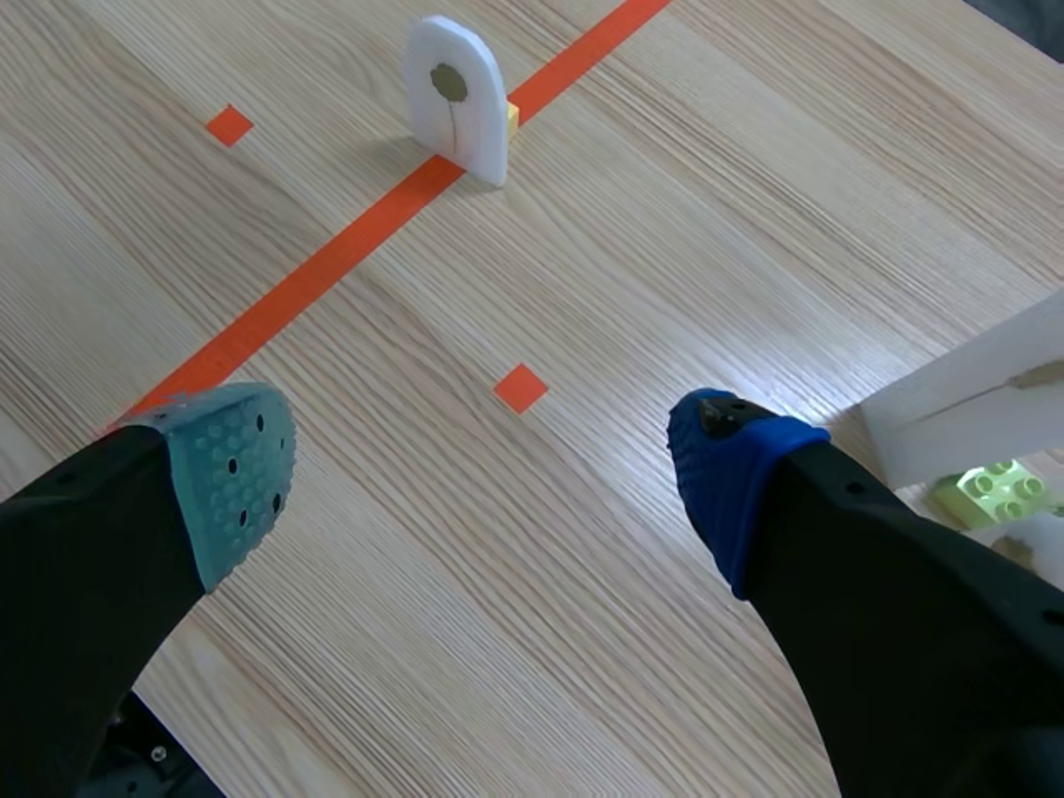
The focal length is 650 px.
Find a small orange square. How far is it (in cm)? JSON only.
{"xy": [519, 389], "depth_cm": 32.3}
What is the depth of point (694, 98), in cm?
38.3
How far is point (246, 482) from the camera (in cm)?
11.6
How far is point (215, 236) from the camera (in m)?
0.336
